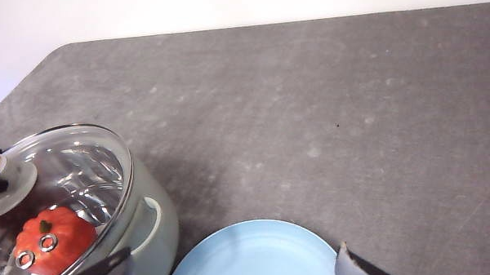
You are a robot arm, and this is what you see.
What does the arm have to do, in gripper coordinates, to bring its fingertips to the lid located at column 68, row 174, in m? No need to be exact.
Move the gripper 0.21 m to the left, 0.08 m down and 0.33 m forward.
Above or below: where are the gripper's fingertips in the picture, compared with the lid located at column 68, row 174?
The gripper's fingertips appear below the lid located at column 68, row 174 in the picture.
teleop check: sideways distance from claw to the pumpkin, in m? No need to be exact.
0.19 m to the left, more or less.
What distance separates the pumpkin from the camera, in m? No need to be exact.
About 0.38 m.
